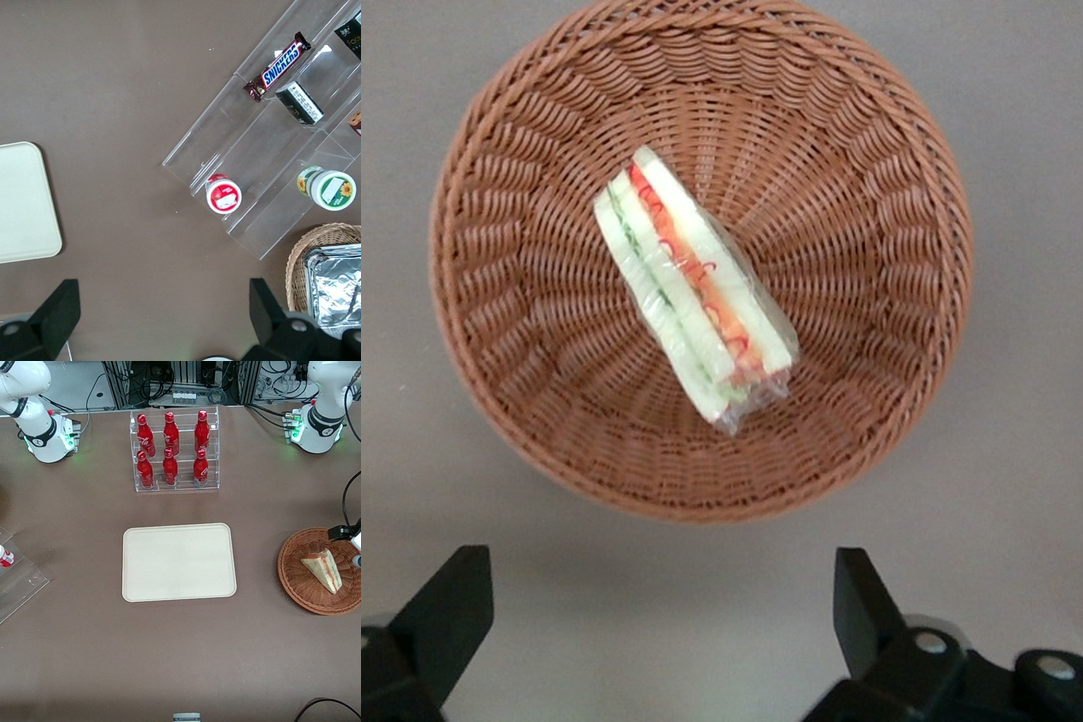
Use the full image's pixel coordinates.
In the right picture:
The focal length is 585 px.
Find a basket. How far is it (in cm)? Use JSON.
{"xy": [527, 406], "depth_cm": 36.0}
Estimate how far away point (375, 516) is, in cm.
44.0
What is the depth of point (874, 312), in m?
0.355
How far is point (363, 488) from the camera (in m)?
0.430
